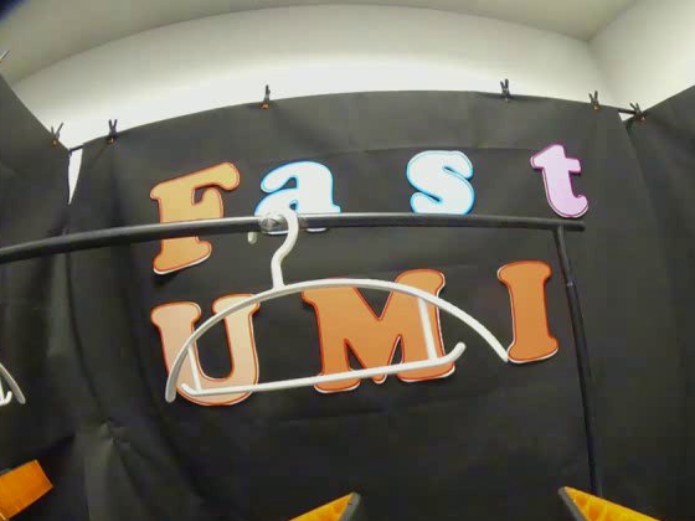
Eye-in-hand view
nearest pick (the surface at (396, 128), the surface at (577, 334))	The surface at (577, 334)
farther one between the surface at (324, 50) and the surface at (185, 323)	The surface at (324, 50)
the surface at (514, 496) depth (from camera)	86.6 centimeters
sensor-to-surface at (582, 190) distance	116.9 centimeters
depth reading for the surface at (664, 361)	99.0 centimeters
